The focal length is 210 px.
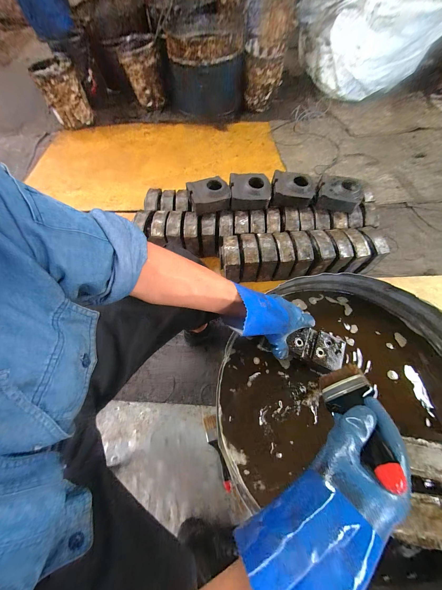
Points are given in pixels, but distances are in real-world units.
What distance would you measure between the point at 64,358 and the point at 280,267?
2.763ft

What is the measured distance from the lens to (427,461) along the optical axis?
1.230ft

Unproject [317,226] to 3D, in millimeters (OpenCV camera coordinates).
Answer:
(447, -320, 975)

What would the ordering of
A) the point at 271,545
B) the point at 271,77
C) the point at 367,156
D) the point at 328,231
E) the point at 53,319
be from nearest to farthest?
the point at 271,545
the point at 53,319
the point at 328,231
the point at 367,156
the point at 271,77

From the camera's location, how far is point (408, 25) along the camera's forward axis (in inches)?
61.48

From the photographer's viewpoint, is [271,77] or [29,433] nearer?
[29,433]

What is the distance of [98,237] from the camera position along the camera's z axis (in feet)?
0.84

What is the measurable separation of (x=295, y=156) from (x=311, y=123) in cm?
39.3

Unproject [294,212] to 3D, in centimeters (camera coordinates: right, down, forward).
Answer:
(35.2, -39.5, 100.4)

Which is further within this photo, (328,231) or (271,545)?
(328,231)

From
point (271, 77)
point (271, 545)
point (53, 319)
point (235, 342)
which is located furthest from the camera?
point (271, 77)

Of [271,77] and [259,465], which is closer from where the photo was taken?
[259,465]

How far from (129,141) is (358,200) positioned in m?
1.78

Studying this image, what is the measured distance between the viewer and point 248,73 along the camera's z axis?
5.253 feet

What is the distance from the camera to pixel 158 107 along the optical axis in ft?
6.24

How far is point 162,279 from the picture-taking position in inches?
12.66

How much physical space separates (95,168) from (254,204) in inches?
50.39

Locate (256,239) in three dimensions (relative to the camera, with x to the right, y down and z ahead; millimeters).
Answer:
(158, -248, 939)

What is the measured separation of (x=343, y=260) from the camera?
0.90 metres

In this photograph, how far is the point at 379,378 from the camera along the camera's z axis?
523 mm

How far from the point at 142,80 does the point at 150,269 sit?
2.32 meters

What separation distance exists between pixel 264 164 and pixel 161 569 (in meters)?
1.86

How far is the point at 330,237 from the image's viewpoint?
3.035 feet
